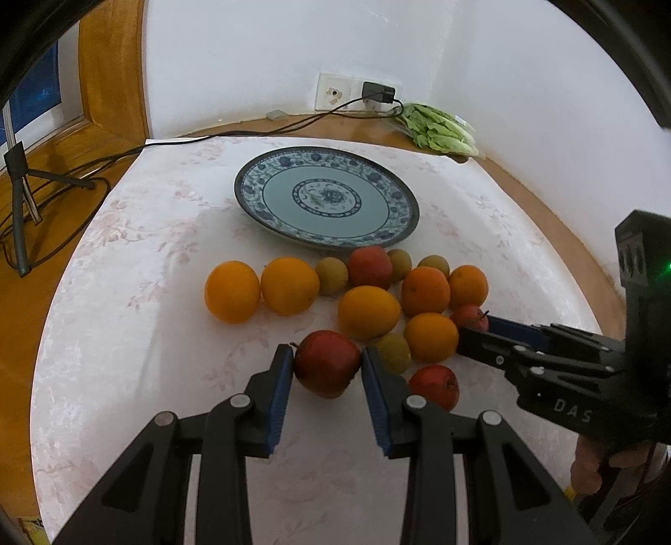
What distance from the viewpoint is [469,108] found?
0.508 meters

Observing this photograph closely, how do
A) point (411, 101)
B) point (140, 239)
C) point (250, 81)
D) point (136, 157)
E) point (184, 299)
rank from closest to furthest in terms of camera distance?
point (184, 299) → point (140, 239) → point (136, 157) → point (250, 81) → point (411, 101)

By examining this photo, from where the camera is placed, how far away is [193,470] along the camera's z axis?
0.309ft

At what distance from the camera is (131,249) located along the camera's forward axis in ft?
0.549

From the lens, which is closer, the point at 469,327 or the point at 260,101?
the point at 469,327

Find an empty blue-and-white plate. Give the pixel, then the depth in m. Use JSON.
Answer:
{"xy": [327, 196], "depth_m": 0.239}

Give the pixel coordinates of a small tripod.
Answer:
(18, 201)

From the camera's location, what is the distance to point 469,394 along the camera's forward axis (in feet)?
0.469

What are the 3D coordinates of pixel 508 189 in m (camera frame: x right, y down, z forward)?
(0.396, -0.209, 0.420)

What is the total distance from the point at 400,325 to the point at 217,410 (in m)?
0.129

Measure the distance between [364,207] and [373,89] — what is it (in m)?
0.412

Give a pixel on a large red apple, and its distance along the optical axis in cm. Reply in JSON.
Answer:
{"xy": [326, 362], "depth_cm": 10.9}

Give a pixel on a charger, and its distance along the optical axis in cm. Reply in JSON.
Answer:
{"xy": [377, 92], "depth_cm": 42.5}

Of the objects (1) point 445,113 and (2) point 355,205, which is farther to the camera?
(1) point 445,113

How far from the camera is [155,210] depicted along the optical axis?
198 mm

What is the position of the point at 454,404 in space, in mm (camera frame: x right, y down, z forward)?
(69, 63, 114)

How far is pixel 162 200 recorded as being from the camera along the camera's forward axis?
0.684 feet

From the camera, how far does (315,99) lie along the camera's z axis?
16.89 inches

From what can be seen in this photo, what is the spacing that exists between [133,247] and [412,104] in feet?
1.826

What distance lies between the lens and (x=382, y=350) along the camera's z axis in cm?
13.5

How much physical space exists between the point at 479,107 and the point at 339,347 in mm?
765
